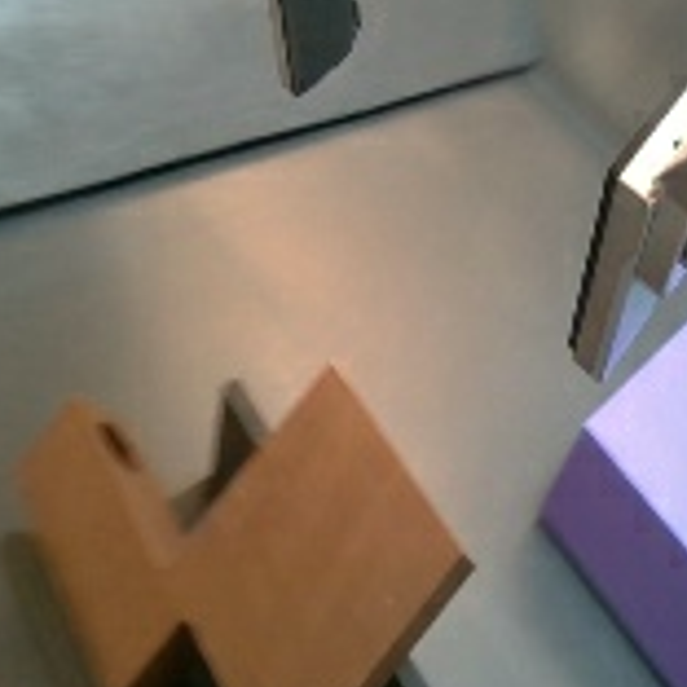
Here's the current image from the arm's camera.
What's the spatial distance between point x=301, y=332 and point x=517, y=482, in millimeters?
about 122 millimeters
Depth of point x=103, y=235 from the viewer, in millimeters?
about 355 millimeters
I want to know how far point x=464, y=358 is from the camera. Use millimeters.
about 373 millimeters
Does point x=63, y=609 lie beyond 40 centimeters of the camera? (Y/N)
N
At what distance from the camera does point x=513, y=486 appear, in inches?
about 13.1 inches
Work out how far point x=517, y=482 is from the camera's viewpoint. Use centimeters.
about 33.4 centimeters
